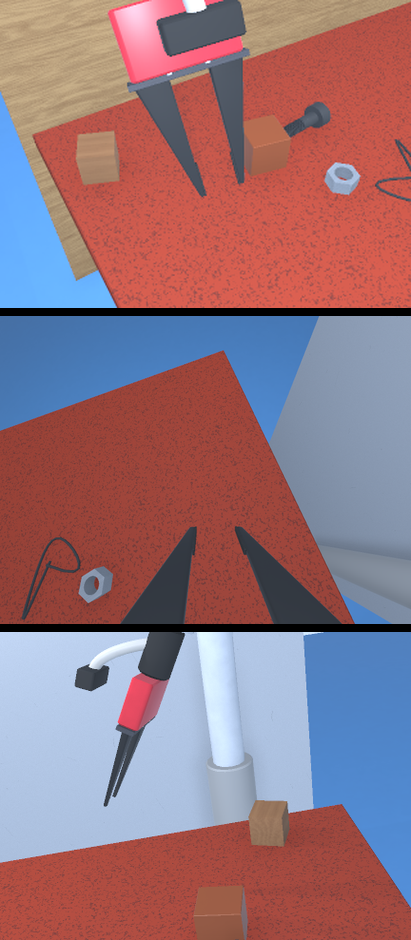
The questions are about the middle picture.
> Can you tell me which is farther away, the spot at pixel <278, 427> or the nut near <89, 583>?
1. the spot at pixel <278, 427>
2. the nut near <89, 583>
1. the spot at pixel <278, 427>
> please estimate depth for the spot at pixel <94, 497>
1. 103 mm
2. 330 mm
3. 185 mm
2. 330 mm
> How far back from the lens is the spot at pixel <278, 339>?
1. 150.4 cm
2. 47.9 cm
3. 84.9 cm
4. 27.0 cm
1. 150.4 cm
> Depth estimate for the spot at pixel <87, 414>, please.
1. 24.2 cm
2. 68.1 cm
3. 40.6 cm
3. 40.6 cm
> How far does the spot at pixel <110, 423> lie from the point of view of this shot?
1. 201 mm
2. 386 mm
2. 386 mm
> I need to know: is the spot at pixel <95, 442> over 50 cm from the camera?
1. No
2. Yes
1. No
